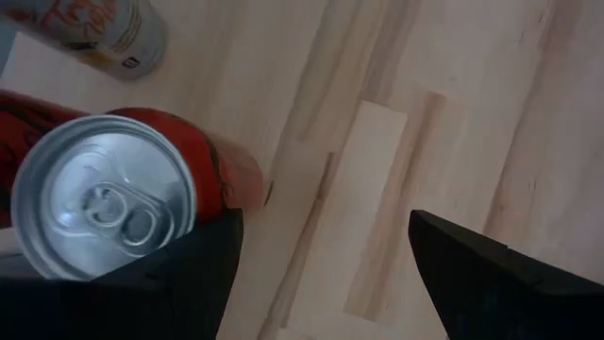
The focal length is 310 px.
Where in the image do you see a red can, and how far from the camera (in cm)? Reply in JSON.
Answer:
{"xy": [99, 203], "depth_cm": 9.0}

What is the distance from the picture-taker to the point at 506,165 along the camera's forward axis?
10.31 inches

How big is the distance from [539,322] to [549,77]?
28.8 cm

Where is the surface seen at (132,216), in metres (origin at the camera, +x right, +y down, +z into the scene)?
(-0.051, 0.013, 0.091)

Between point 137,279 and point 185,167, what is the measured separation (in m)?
0.040

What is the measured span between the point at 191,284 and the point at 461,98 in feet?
0.876

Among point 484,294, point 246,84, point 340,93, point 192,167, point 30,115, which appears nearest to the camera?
point 484,294

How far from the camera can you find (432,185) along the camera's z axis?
261 millimetres

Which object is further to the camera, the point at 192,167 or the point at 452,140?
the point at 452,140

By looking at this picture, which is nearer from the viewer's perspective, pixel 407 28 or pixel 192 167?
pixel 192 167

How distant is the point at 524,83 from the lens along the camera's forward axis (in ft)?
0.859

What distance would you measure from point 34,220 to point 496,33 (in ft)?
1.081

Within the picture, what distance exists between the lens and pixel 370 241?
0.854ft

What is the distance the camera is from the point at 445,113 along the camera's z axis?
0.856 feet

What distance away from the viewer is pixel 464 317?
78mm

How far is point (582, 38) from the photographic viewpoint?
10.34 inches

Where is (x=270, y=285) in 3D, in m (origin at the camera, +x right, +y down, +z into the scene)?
(-0.029, 0.096, 0.259)

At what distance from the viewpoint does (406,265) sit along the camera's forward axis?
26.1cm
